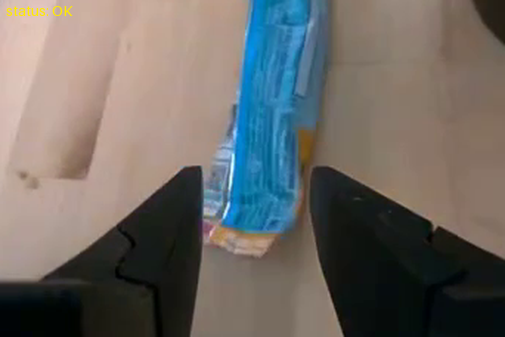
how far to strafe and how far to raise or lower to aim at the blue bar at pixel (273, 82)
For the TCP to aim directly at the blue bar at pixel (273, 82), the required in-plane correction is 1.0 cm right and 0.5 cm up.
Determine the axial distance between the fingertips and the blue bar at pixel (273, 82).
For the fingertips to be even with the blue bar at pixel (273, 82), the arm must advance 5.8 cm.
